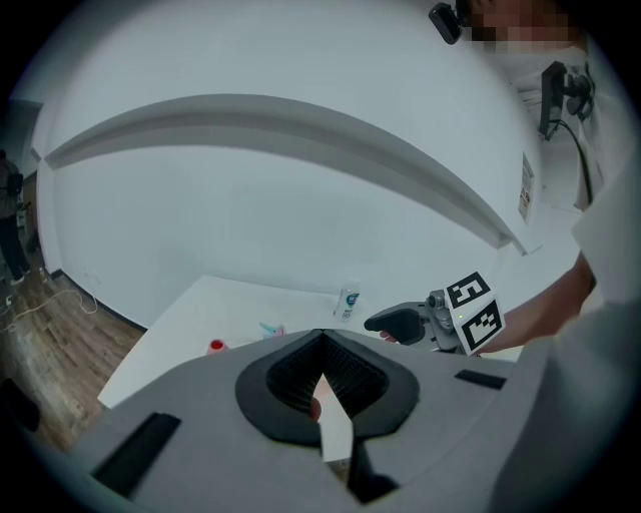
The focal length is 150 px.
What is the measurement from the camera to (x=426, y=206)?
703mm

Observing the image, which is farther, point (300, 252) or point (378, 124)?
point (300, 252)

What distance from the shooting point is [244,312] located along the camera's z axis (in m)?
0.469

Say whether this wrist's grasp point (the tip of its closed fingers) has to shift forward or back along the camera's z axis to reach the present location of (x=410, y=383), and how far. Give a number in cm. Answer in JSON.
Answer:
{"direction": "back", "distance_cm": 6.8}

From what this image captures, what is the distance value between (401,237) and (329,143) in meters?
0.567

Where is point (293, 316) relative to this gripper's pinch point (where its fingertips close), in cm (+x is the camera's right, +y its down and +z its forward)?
(-10.9, 16.2, 41.1)

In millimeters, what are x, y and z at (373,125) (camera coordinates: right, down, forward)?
(178, -457, 416)

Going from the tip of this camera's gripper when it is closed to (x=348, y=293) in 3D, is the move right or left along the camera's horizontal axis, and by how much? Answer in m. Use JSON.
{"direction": "right", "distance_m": 0.084}

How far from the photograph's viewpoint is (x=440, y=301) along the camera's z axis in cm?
18.0

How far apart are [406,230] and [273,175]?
2.245 feet

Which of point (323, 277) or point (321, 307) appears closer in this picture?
point (321, 307)

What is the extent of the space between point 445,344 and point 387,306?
77.5 cm

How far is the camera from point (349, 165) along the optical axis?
59.4 centimetres

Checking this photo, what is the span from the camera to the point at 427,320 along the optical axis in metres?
0.194

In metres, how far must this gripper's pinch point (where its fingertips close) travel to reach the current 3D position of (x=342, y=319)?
0.477

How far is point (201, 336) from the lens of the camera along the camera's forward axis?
12.80 inches

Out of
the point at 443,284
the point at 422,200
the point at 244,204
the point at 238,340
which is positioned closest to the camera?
the point at 238,340

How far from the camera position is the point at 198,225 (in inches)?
22.32

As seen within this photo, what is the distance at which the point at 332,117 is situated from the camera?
43.0cm

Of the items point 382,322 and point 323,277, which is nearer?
point 382,322

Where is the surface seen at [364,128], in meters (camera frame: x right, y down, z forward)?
(0.156, -0.474, 0.452)

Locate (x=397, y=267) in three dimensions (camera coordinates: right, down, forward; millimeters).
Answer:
(413, 58, 780)

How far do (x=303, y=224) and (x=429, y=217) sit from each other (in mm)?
680

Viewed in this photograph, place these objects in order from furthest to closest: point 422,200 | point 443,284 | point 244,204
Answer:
1. point 443,284
2. point 422,200
3. point 244,204

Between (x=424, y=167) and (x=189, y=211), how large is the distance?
3.670 ft

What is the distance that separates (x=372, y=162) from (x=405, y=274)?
0.616 m

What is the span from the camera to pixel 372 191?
25.24 inches
